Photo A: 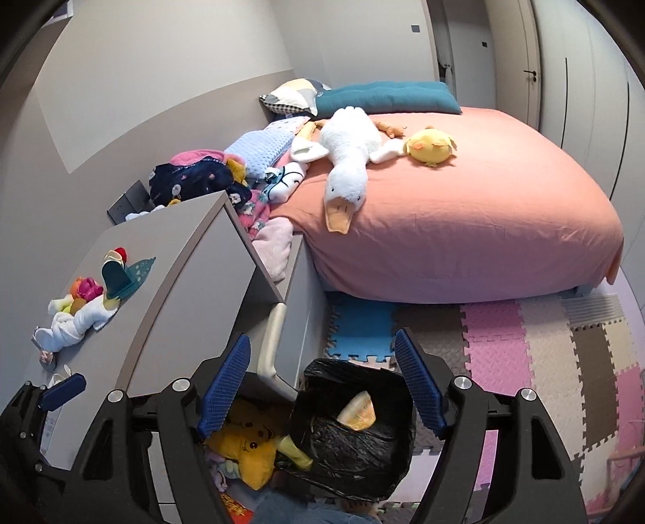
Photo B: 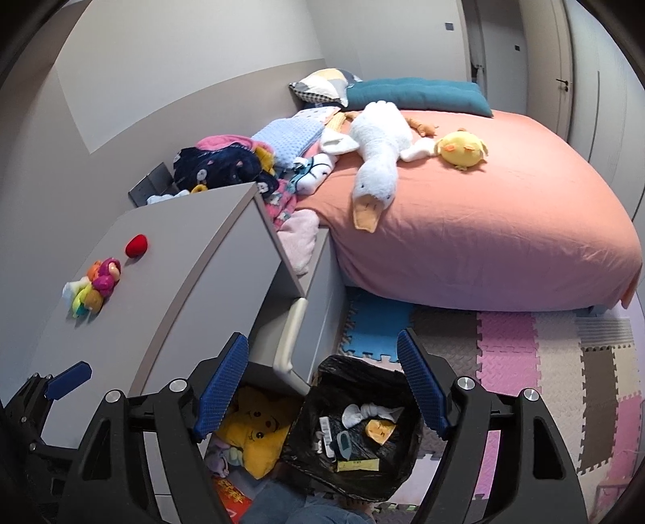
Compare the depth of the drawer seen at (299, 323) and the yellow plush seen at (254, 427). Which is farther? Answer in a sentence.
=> Comparing the yellow plush seen at (254, 427) and the drawer seen at (299, 323), the more distant object is the yellow plush.
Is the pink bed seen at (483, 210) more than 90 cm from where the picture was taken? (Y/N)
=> N.
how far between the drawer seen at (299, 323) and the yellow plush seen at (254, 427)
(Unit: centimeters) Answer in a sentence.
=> A straight line from the drawer seen at (299, 323) to the yellow plush seen at (254, 427) would be 45.0 cm long.
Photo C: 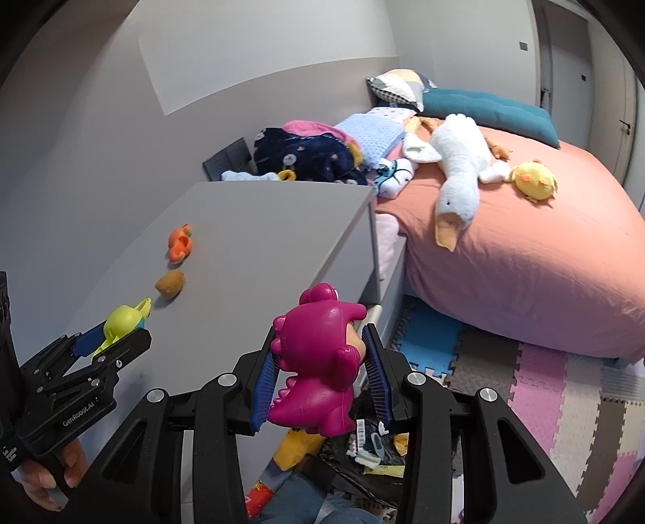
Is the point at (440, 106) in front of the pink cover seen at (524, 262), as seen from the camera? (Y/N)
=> N.
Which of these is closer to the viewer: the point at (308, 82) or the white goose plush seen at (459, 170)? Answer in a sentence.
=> Weighing the point at (308, 82) against the white goose plush seen at (459, 170) for camera distance, the nearer is the white goose plush seen at (459, 170).
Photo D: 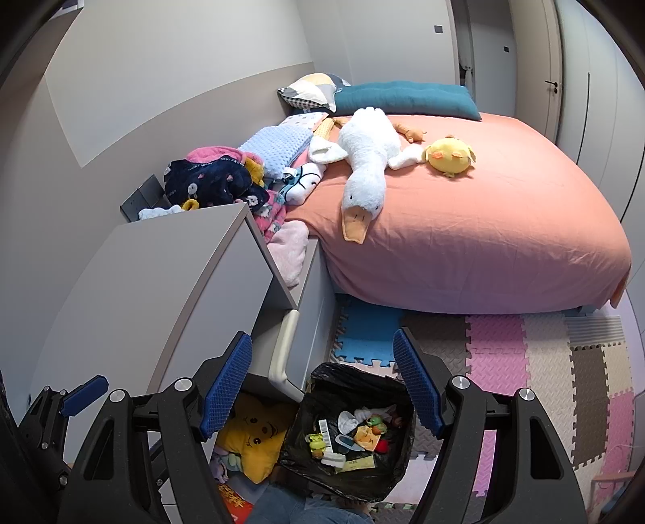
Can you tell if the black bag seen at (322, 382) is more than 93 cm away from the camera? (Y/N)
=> N.
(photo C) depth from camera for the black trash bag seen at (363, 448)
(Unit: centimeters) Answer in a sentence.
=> The z-distance from the camera to the black trash bag seen at (363, 448) is 66.3 cm.
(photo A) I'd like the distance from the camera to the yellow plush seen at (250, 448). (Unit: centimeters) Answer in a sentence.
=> The yellow plush seen at (250, 448) has a depth from the camera of 62.5 cm.
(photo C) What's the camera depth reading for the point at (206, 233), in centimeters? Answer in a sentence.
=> The point at (206, 233) has a depth from the camera of 38.7 cm.
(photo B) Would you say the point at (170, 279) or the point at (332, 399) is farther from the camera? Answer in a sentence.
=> Between the point at (170, 279) and the point at (332, 399), the object deeper in the scene is the point at (332, 399).
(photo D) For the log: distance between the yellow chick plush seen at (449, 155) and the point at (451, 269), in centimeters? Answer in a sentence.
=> The vector from the yellow chick plush seen at (449, 155) to the point at (451, 269) has a length of 44.6 cm.
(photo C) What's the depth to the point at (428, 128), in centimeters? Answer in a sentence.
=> In camera coordinates, the point at (428, 128) has a depth of 121.1 cm.
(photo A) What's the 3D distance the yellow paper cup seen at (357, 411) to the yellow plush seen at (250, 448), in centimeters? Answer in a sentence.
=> The direct distance between the yellow paper cup seen at (357, 411) and the yellow plush seen at (250, 448) works out to 37.0 cm.
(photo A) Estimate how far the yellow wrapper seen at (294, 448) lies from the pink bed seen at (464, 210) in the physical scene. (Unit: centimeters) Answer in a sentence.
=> The real-world distance between the pink bed seen at (464, 210) and the yellow wrapper seen at (294, 448) is approximately 86.3 cm.
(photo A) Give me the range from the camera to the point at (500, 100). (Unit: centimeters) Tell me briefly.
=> The point at (500, 100) sits 198.8 cm from the camera.
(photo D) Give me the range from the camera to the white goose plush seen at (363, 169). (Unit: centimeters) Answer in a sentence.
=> The distance from the camera to the white goose plush seen at (363, 169) is 76.7 cm.
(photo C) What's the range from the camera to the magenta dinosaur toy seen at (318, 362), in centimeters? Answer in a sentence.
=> The camera sees the magenta dinosaur toy seen at (318, 362) at a depth of 9.6 cm.
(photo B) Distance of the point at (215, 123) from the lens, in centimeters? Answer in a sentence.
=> The z-distance from the camera to the point at (215, 123) is 83.2 cm.
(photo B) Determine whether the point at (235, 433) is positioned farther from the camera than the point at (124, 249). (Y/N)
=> Y.
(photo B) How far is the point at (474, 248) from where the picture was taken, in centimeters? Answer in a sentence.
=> In camera coordinates, the point at (474, 248) has a depth of 66.2 cm.
